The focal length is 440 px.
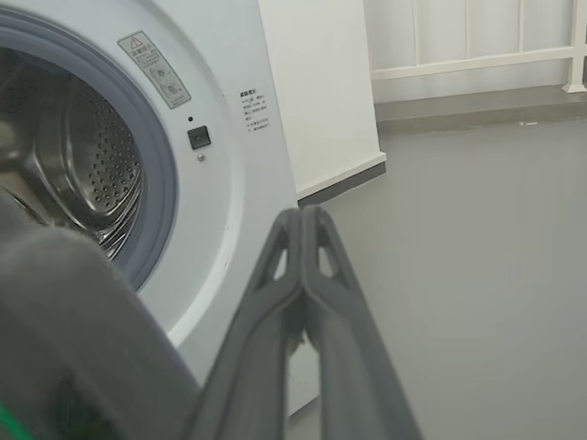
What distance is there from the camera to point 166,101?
45.4 centimetres

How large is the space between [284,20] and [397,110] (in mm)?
906

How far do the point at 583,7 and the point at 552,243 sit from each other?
1.214 meters

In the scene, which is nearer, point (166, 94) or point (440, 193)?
point (166, 94)

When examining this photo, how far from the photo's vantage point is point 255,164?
1.669 feet

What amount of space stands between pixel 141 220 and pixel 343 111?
921 millimetres

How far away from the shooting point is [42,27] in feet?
1.242

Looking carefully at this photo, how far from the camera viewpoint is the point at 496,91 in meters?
1.861

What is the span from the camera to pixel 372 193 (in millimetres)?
1349

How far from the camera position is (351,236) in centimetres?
115.0

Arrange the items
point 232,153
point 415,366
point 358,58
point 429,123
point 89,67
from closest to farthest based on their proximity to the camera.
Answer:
point 89,67, point 232,153, point 415,366, point 358,58, point 429,123

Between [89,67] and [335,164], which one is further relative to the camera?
[335,164]

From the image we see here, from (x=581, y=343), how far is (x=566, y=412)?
154 millimetres

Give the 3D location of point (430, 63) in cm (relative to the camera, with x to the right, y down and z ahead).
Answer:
(61.9, -70.9, 188.3)

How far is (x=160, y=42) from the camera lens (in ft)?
1.410

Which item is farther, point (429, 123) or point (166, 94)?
point (429, 123)

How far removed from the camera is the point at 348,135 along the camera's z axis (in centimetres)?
132.6

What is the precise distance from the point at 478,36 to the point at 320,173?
108.7 cm

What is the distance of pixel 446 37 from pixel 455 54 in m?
0.085

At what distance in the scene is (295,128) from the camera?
120.4 centimetres

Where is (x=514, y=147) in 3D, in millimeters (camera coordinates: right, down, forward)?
(772, -253, 1451)

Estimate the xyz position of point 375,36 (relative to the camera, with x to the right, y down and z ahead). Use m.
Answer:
(0.370, -0.829, 1.891)

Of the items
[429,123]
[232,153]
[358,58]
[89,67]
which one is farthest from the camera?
[429,123]
